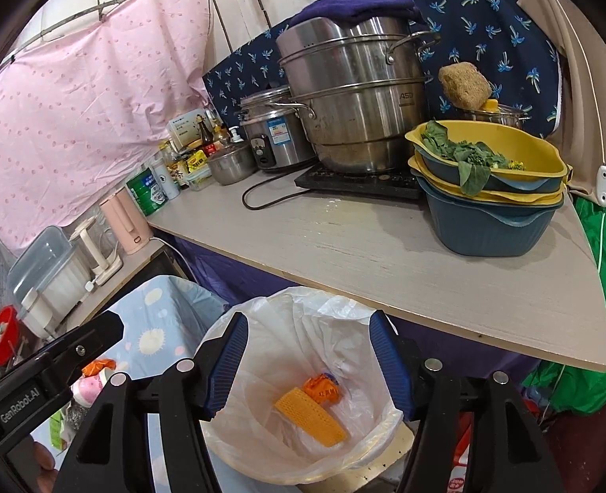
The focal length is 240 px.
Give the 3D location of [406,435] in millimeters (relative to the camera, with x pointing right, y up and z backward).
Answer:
(185, -340, -315)

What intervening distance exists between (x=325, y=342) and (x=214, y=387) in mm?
311

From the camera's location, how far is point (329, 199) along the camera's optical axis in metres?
0.504

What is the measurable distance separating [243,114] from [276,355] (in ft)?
2.167

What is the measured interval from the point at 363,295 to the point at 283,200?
0.337 m

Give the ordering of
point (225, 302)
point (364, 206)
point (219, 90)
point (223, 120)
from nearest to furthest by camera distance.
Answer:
point (364, 206) → point (225, 302) → point (219, 90) → point (223, 120)

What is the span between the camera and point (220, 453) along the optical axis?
0.173 m

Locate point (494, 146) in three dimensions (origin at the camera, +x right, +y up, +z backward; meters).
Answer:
(0.314, 0.170, -0.287)

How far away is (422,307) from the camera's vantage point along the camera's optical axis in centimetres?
24.4

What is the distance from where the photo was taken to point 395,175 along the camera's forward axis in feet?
1.360

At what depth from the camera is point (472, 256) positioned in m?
0.274

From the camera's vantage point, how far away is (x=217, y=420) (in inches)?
8.64

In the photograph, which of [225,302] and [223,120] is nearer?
[225,302]

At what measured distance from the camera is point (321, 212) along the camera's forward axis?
47.0cm

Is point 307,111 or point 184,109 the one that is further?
point 184,109

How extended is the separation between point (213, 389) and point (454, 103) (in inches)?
21.55

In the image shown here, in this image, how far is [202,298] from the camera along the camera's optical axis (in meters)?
0.583

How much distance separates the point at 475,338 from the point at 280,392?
34.1 centimetres

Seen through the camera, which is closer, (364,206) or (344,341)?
(344,341)

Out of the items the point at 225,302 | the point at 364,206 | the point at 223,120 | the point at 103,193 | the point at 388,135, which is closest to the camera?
the point at 388,135

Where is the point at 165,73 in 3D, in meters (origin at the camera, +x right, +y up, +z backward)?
(-0.658, 0.829, -0.809)

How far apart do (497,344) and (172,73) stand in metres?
1.415

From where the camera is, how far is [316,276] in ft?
1.091
